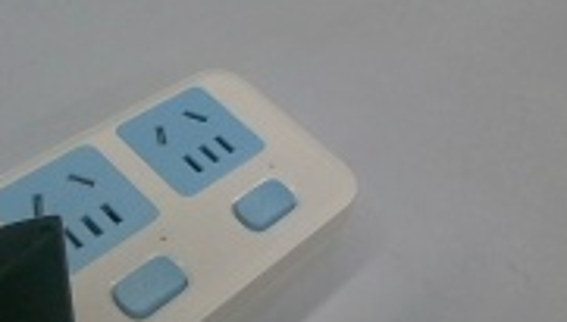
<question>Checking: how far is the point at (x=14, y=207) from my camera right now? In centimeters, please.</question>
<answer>Roughly 19.2 cm from the viewpoint.</answer>
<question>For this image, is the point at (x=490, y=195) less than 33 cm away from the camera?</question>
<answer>Yes.</answer>
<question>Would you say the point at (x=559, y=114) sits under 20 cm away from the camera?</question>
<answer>No.</answer>
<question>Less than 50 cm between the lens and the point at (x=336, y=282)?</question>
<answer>Yes.</answer>
